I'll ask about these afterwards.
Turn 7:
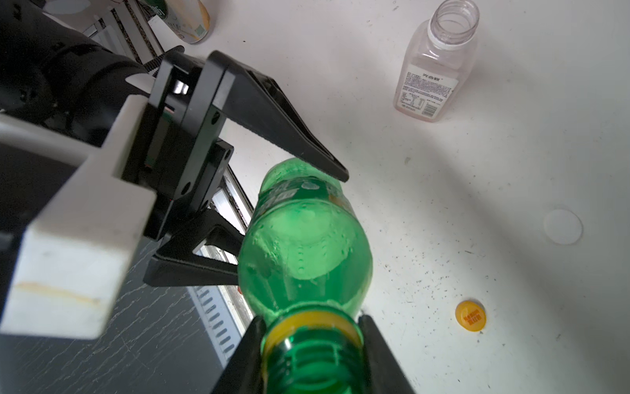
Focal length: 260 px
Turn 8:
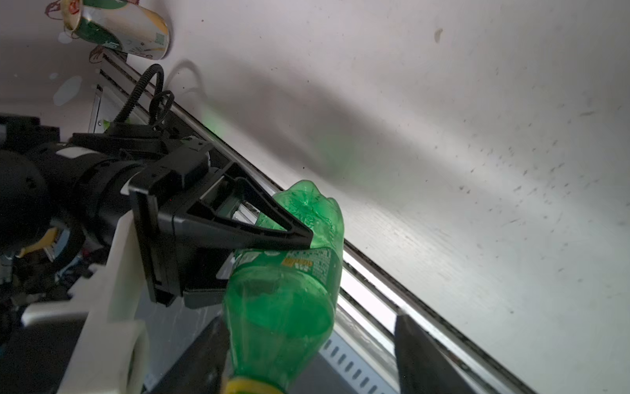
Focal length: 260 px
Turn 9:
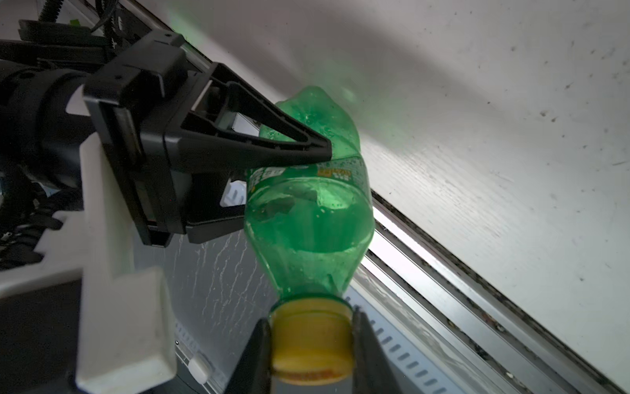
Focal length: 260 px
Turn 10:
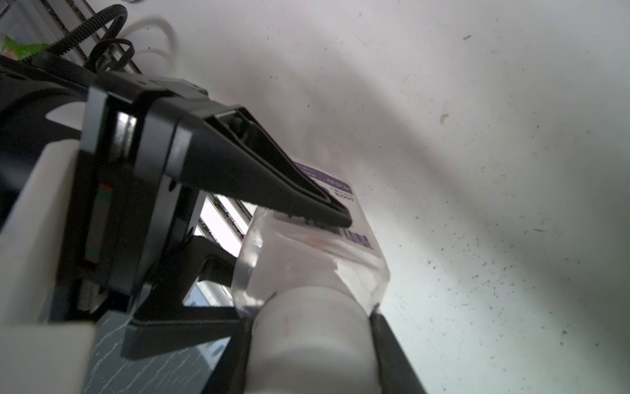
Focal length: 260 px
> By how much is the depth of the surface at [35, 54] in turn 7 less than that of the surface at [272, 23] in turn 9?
10.3 cm.
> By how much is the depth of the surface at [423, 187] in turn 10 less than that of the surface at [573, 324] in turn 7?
4.3 cm.
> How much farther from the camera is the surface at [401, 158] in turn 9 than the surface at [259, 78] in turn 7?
10.1 cm.
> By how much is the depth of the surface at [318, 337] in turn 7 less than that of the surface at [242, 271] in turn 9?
29.6 cm.
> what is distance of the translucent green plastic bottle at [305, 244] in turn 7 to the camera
10.3 cm.
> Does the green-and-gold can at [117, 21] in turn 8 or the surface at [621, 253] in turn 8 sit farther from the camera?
The green-and-gold can at [117, 21] in turn 8.
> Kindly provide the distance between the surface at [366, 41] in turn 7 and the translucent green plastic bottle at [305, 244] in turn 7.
38.4 cm.
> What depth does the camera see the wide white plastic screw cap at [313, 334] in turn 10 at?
7.4 cm.
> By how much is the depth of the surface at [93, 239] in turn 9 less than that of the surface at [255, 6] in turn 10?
21.0 cm.
